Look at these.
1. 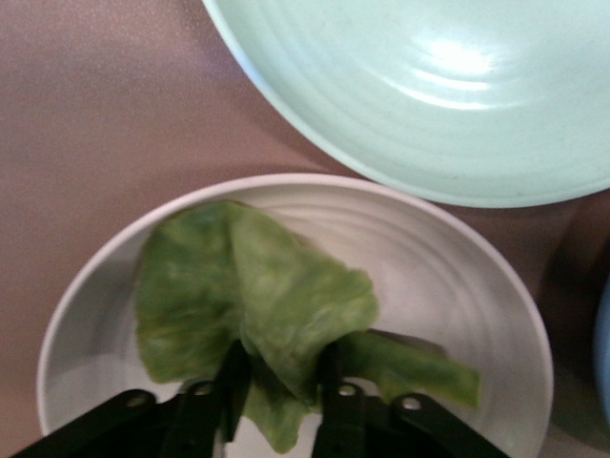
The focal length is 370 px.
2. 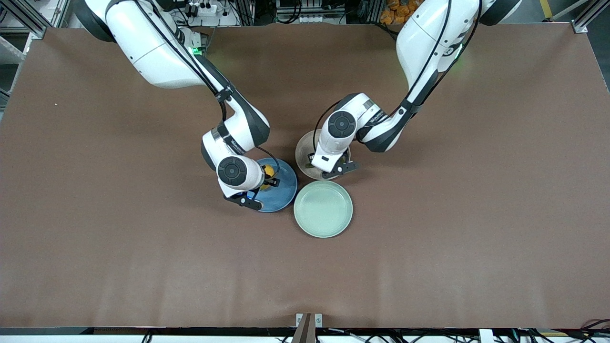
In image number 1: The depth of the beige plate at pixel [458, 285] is 5.5 inches.
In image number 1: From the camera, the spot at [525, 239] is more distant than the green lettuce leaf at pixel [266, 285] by 1.0 inches.
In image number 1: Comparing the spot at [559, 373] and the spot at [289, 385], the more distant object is the spot at [559, 373].
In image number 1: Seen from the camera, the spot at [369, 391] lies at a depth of 5.1 inches.
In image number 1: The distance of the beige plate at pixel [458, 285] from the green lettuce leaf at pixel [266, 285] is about 2.8 inches.
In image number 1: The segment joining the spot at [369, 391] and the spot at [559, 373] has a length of 3.9 inches.
